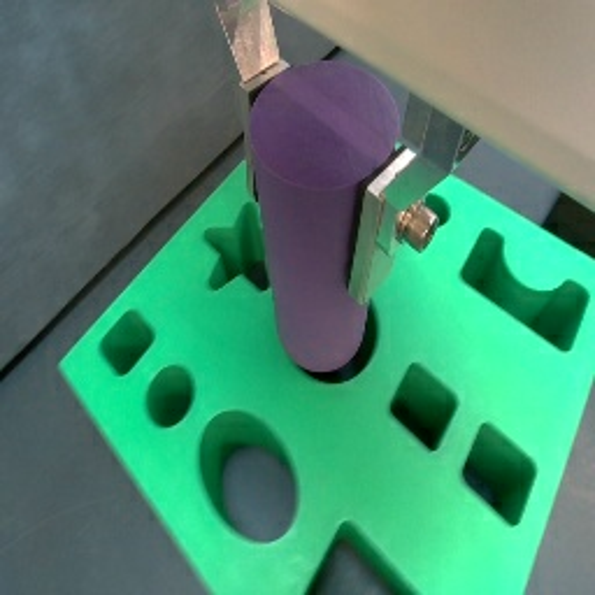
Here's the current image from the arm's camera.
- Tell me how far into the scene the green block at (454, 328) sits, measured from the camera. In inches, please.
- That's 7.7 inches.
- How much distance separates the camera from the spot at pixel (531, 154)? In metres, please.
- Around 0.062 metres.
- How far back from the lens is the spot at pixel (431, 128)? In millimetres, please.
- 92 millimetres, roughly.
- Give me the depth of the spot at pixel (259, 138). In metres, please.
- I'd say 0.119 metres.
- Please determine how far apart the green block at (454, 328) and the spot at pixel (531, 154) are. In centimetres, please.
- Around 14.5 centimetres.
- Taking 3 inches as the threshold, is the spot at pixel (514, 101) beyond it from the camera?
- No.
